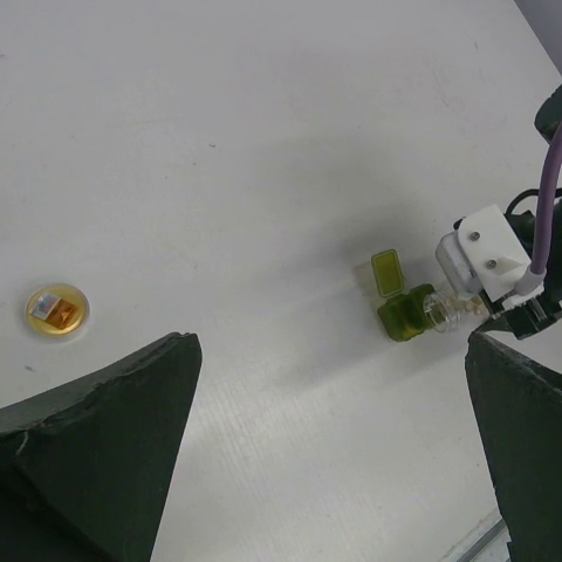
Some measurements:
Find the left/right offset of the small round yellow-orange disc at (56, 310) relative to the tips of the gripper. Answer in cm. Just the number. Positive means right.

-18.9

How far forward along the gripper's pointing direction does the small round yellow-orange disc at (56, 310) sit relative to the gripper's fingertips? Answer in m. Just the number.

0.103

